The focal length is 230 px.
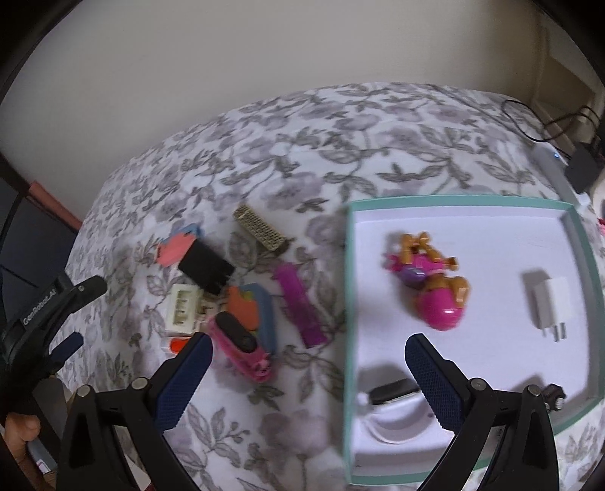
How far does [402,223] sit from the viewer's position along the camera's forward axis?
0.209 metres

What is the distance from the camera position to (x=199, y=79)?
36.3cm

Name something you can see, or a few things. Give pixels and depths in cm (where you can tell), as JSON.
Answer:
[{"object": "teal-rimmed white tray", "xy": [349, 302], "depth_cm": 16.7}, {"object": "white watch", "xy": [393, 411]}, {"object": "gold bar", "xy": [261, 226], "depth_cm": 23.9}, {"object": "toy car", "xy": [552, 395]}, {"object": "black plug", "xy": [582, 166]}, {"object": "white charger", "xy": [548, 302]}]

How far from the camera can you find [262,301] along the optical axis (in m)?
0.203

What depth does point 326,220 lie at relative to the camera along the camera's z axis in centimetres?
23.8

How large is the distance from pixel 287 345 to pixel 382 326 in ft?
0.275

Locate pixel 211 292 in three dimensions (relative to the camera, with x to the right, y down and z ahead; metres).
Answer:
(-0.099, 0.027, 0.227)

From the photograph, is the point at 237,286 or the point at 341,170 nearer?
the point at 237,286

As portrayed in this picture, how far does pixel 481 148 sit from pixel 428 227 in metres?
0.173

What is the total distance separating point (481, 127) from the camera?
0.769 ft

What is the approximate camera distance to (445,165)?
22.5 centimetres

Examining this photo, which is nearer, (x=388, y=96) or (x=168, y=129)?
(x=388, y=96)

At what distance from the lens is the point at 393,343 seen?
0.172 metres

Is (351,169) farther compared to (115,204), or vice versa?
(115,204)

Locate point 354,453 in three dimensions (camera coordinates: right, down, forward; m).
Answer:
(0.039, 0.152, 0.142)

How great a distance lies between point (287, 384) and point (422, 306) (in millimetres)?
128

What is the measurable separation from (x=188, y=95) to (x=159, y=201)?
0.300m

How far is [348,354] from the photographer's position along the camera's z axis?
155 millimetres
